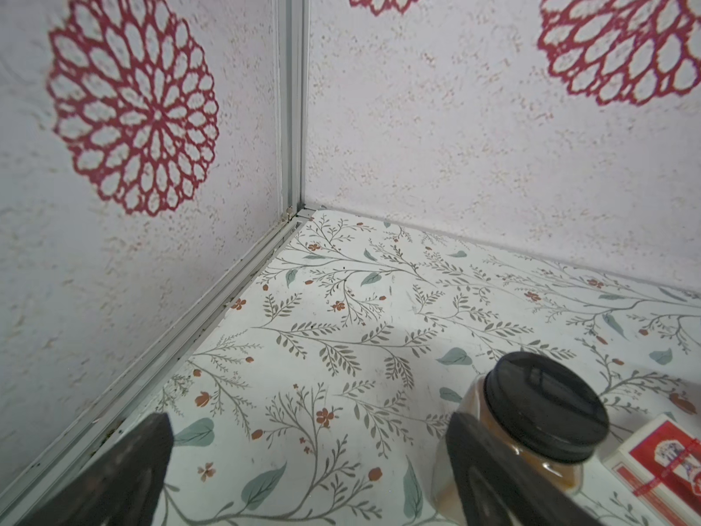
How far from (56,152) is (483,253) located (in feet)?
1.50

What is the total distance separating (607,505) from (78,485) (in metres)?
0.28

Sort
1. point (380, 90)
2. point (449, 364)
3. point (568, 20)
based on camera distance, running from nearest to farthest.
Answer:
point (449, 364) → point (568, 20) → point (380, 90)

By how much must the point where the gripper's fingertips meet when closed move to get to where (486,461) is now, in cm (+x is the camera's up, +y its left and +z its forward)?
(0.3, -4.8, -1.2)

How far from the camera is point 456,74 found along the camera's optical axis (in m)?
0.39

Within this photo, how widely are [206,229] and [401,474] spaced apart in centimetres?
30.6

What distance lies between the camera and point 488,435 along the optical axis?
3.25 inches

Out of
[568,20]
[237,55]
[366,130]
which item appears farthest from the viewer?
[366,130]

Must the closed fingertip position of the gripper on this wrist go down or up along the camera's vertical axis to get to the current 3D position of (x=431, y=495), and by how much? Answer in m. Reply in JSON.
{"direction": "down", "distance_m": 0.085}

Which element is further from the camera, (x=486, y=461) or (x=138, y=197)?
(x=138, y=197)

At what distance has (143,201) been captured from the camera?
25.0cm

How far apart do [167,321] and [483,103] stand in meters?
0.46

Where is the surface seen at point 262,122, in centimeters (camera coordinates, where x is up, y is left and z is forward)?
(18.7, 12.8, 40.5)

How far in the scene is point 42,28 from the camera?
0.15m

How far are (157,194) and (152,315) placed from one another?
4.77 inches

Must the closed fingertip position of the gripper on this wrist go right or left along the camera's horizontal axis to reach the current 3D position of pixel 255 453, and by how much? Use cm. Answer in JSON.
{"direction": "left", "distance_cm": 5.2}

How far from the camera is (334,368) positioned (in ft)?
0.84

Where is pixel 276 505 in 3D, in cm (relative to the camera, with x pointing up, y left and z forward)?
(-14.0, 4.6, 17.8)

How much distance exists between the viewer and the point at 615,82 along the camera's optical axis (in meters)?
0.36

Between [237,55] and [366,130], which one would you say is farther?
[366,130]

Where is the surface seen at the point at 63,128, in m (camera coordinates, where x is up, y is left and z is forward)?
(0.087, 0.198, 0.176)

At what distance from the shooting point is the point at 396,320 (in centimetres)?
31.0

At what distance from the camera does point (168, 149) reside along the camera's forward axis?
0.861 ft

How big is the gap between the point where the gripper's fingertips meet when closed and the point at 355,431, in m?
0.14

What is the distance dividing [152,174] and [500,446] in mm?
306

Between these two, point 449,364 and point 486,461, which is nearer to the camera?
point 486,461

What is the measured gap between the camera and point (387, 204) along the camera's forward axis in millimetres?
500
